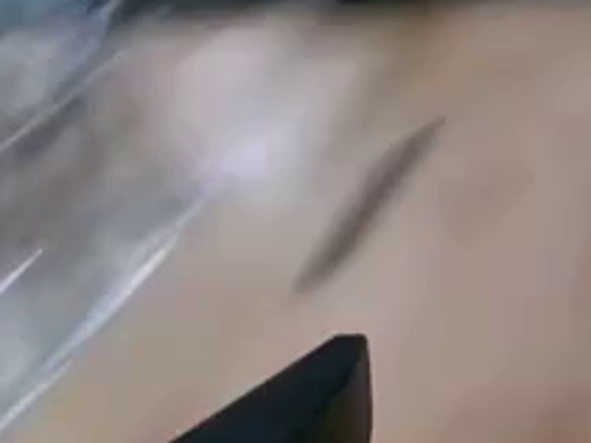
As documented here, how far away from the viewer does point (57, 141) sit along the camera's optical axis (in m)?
0.39

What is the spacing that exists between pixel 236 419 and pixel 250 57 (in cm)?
48.6

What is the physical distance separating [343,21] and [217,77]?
0.293 feet

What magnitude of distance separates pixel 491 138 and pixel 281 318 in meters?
0.14

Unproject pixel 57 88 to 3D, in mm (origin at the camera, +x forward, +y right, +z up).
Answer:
(386, -90, 52)

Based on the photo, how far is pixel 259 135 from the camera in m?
0.46

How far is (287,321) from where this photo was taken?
1.082ft

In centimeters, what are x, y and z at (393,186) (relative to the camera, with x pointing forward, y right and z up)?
(38.8, 4.2, 1.5)

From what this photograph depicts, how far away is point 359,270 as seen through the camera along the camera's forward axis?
34.2 cm

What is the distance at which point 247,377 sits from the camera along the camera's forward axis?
0.31 metres

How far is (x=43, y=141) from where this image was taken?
0.39m

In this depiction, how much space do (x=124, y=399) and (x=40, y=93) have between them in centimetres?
13.2

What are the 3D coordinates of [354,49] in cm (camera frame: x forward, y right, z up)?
(52.7, 3.5, 9.9)

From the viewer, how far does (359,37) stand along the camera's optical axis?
1.782 feet

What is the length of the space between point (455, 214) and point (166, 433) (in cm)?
13.7

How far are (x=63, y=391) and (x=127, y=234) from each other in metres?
0.10

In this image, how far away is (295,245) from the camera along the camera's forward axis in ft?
1.21

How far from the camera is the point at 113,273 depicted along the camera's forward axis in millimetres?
387
